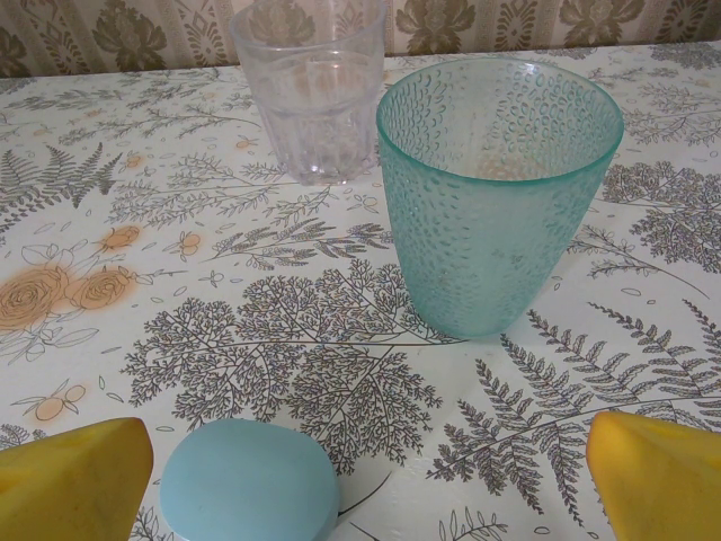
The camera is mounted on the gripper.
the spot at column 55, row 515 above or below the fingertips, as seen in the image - below
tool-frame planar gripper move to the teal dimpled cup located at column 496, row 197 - right: 3.5 cm, up: 3.9 cm
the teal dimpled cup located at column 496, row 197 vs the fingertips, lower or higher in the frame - higher
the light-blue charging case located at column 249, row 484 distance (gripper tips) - 6.8 cm
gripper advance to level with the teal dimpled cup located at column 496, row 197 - 4.8 cm
